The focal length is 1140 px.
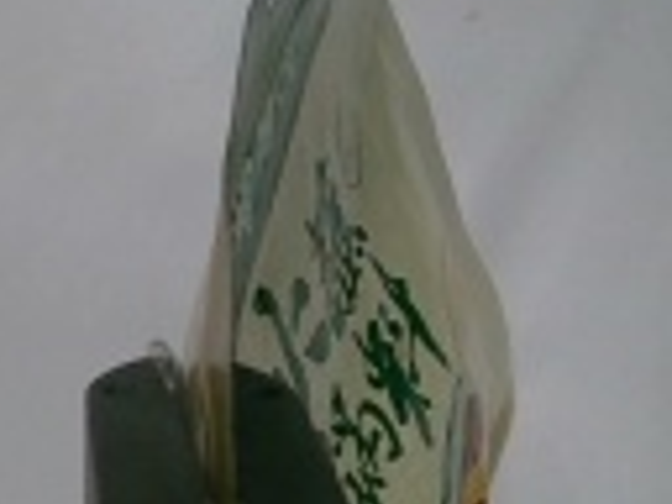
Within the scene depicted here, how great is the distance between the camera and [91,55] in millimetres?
310

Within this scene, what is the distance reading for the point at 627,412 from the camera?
0.27 meters

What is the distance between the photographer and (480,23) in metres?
0.33

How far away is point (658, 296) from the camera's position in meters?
0.29

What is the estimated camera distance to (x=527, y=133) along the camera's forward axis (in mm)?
313

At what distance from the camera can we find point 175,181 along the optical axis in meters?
0.29

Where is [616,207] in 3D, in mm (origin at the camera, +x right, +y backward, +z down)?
(65, -304, -10)

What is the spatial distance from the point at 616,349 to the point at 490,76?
0.08 metres

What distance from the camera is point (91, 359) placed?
261 millimetres

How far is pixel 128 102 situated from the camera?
0.30 metres

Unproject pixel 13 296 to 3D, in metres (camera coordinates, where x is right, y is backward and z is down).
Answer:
(-0.077, -0.267, 0.010)

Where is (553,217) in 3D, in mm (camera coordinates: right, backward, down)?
(50, -300, -7)

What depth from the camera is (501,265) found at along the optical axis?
0.29 m
